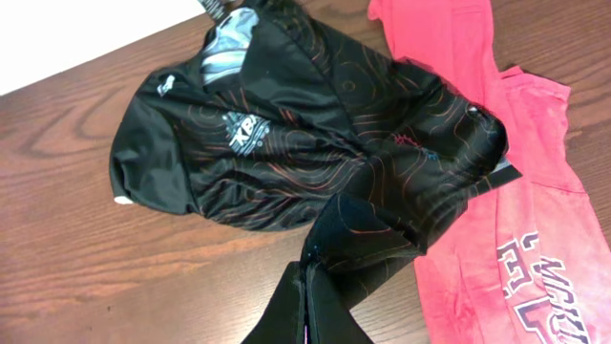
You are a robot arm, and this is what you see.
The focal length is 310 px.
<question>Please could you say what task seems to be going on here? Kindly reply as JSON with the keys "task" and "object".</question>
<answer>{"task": "handling or folding clothes", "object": "black garment"}</answer>
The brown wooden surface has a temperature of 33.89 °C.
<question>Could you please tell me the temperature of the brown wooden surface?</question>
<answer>33.89 °C</answer>
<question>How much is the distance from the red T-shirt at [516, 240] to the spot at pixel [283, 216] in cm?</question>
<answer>26.8</answer>
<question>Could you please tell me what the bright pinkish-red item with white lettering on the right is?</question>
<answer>A piece of clothing</answer>
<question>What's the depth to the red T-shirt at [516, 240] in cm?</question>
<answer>34.5</answer>
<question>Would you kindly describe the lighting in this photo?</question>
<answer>Bright and fairly even</answer>
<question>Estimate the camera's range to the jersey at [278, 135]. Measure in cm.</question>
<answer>39.5</answer>
